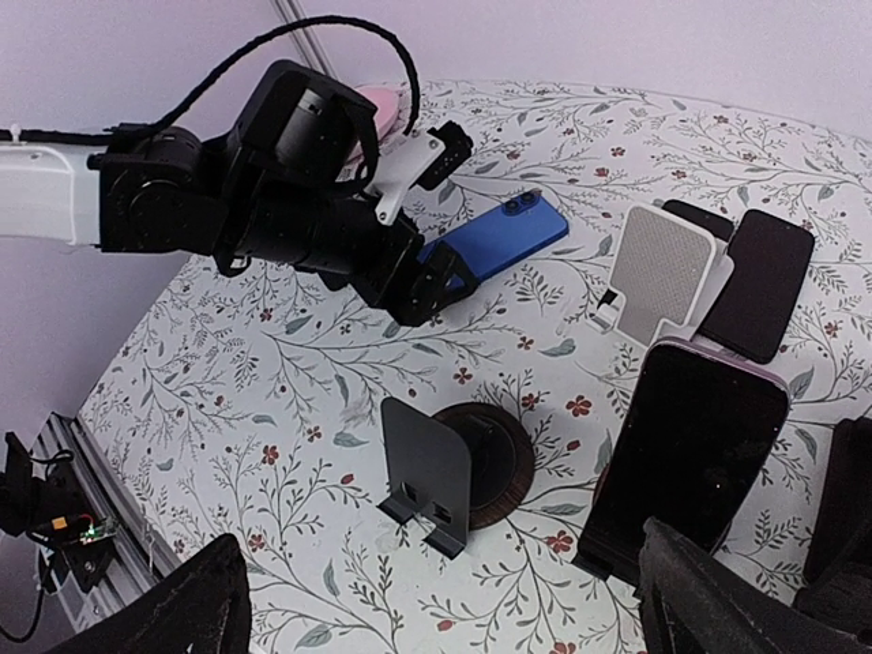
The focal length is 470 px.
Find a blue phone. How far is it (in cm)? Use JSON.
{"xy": [497, 239], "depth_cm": 41.5}
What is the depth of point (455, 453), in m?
0.24
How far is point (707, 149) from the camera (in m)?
0.41
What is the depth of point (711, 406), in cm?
17.5
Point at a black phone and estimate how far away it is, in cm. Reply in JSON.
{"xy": [706, 414], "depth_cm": 17.8}
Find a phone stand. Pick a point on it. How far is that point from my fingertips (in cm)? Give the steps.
Where the fingertips would meet: pixel (444, 561), depth ≈ 9.3 cm
Phone stand: pixel (461, 466), depth ≈ 24.2 cm
Forward = object depth − fingertip depth = 24.2 − 9.3 = 14.9 cm
Right of the fingertips ≈ 1.1 cm
Down from the fingertips ≈ 2.4 cm
Total distance = √(forward² + right² + down²) = √(14.9² + 1.1² + 2.4²) = 15.1 cm
